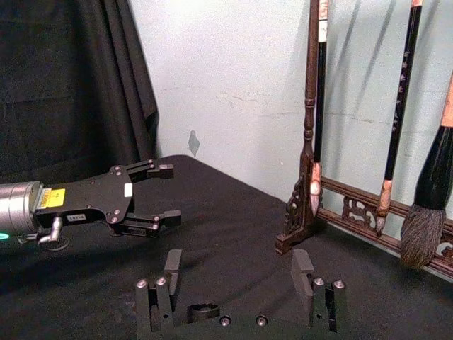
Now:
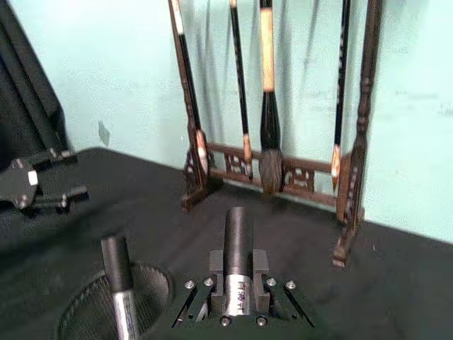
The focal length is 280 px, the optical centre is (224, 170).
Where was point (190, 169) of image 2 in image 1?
[294, 205]
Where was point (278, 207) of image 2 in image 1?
[410, 278]
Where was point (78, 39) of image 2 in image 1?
[188, 46]
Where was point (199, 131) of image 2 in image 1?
[317, 163]
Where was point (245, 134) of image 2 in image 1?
[387, 179]
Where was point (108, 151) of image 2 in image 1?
[195, 161]
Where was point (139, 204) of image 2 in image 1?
[225, 231]
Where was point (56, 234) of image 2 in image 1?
[136, 247]
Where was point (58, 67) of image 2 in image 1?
[163, 73]
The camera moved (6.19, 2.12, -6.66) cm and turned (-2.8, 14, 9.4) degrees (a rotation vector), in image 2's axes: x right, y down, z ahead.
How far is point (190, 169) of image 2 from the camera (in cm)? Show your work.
Match in image 1: (294, 205)
Lens distortion: small
With the camera's turn undone = (294, 205) rotated by (2.8, -14, -9.4) degrees = (228, 184)
Shift in x = 228 - 190 = 38 px
Pixels from centre = 228 - 224 = 4 px
Depth = (focal length * move right - pixels from centre * move ahead) / shift = (280 * 6.19 - 4 * (-6.66)) / 38 = (1733.2 - (-26.64)) / 38 = 1759.84 / 38 = 46.3 cm
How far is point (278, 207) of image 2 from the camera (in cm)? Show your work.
Match in image 1: (410, 278)
Lens distortion: small
With the camera's turn undone = (410, 278) rotated by (2.8, -14, -9.4) degrees = (334, 228)
Shift in x = 334 - 278 = 56 px
Pixels from centre = 334 - 224 = 110 px
Depth = (focal length * move right - pixels from centre * move ahead) / shift = (280 * 6.19 - 110 * (-6.66)) / 56 = (1733.2 - (-732.6)) / 56 = 2465.8 / 56 = 44.0 cm
